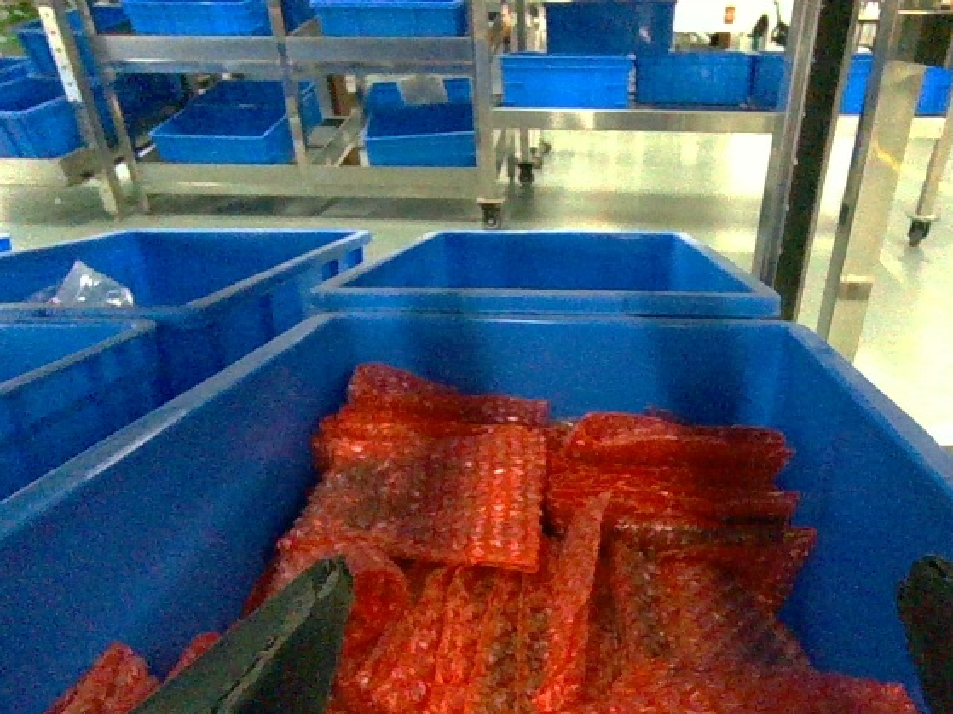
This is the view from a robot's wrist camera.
**Right or left: which way to slide the gripper toward the smooth-walled blue bin at <77, 379>?**
left

**How far in front of the tool tip does the smooth-walled blue bin at <77, 379> sit along the gripper's pointing direction, ignoring sideways offset (millimetres)?**
roughly 288 mm

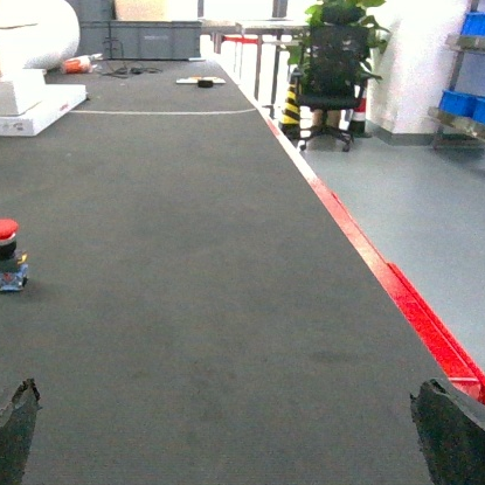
**Right or left: which way to slide the gripper toward the red edge strip at <464, 372>?**
right

**How far in front of the tool tip does the red edge strip at <464, 372> sit along the gripper's pointing direction, ignoring sideways offset (millimetres)?**
roughly 267 mm

